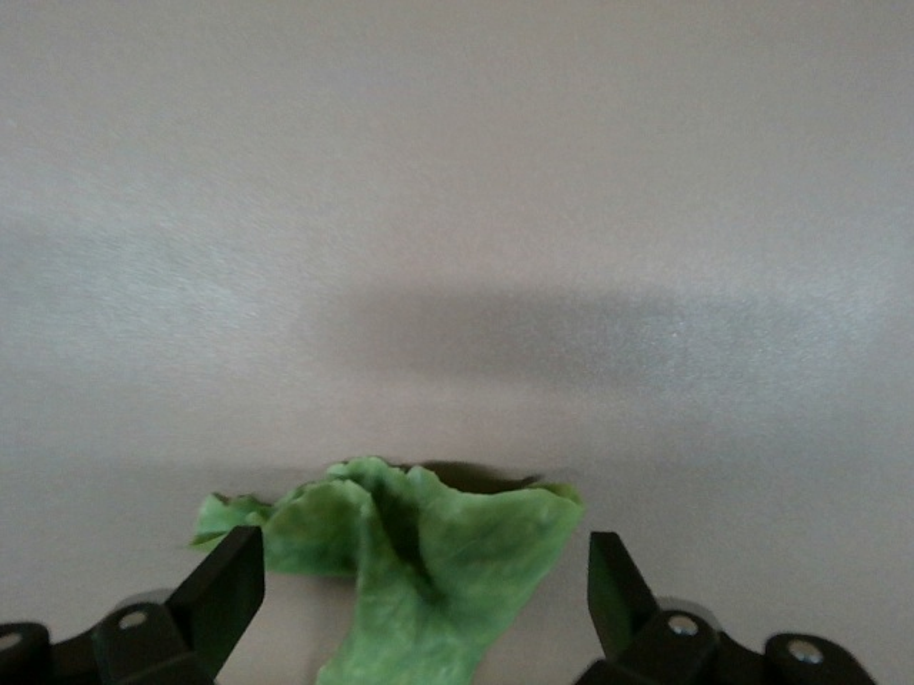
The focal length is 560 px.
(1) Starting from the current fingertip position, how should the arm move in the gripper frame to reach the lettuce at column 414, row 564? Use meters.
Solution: 0.004 m to the left, 0.007 m down, 0.010 m forward
